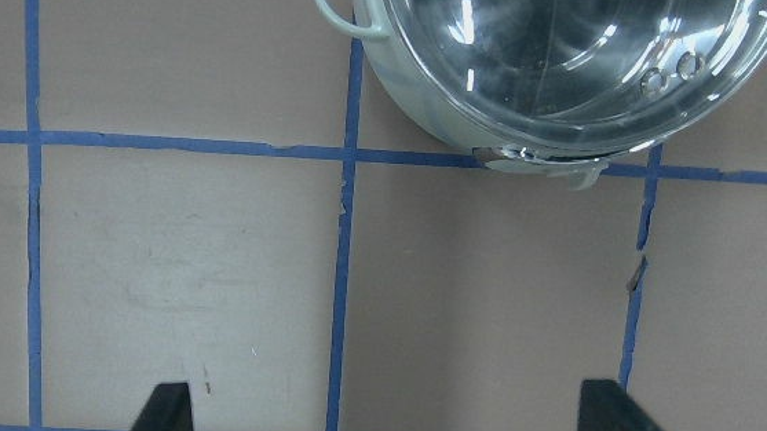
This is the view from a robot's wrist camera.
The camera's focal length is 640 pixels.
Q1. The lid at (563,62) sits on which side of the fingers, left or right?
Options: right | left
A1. right

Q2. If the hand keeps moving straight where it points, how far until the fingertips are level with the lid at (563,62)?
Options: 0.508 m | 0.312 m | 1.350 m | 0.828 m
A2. 0.312 m

